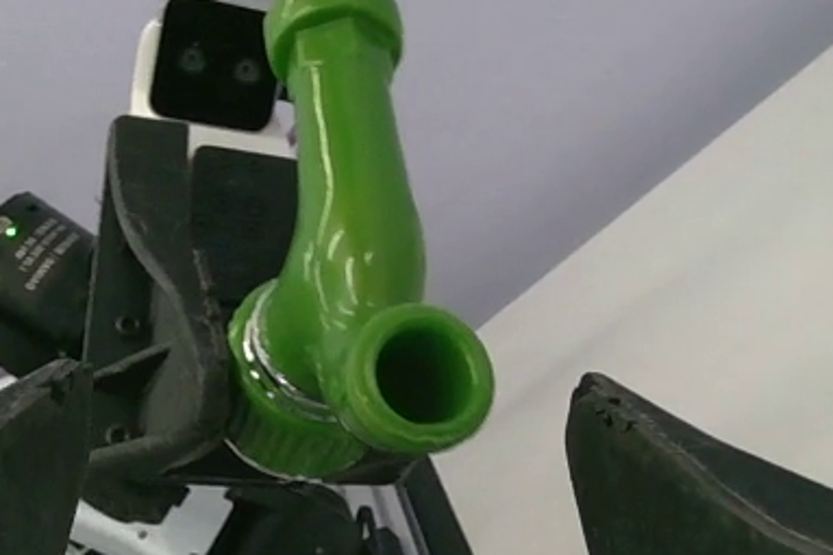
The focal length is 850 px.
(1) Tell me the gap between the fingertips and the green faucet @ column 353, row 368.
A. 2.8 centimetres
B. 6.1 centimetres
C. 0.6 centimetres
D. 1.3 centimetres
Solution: A
